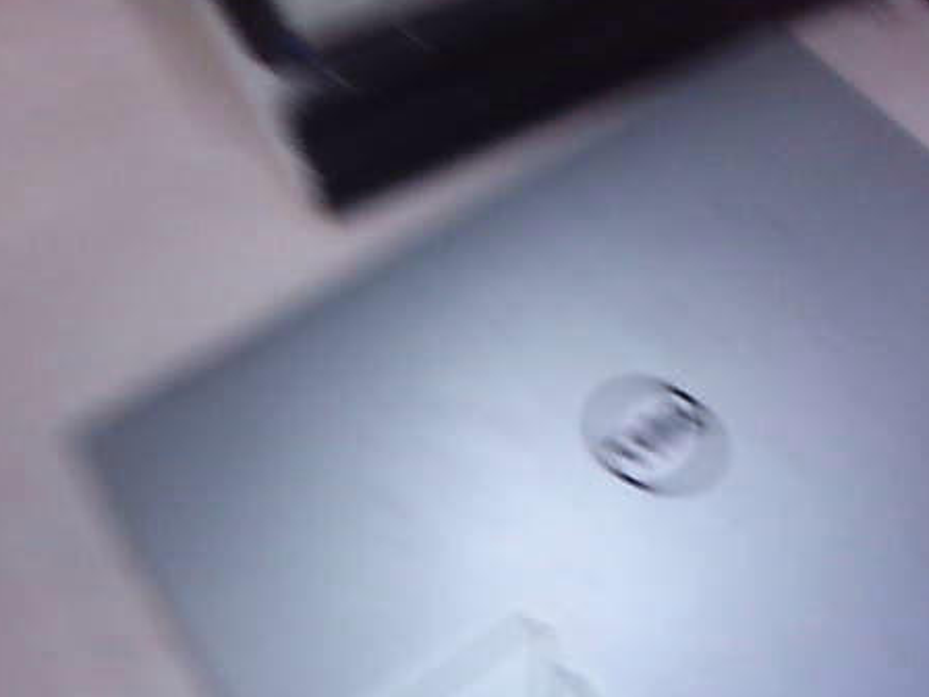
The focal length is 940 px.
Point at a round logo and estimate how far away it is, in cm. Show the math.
Location: (648, 428)
Endpoints: (588, 403), (723, 470)
Apparent size = √((723 - 588)² + (470 - 403)²) = 151 px
Actual size ≈ 4.9 cm
Depth = focal length · actual size / apparent size = 940 · 4.9 / 151 = 30.5 cm
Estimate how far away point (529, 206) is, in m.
0.34
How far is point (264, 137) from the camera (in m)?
0.38
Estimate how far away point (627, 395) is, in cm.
31.2
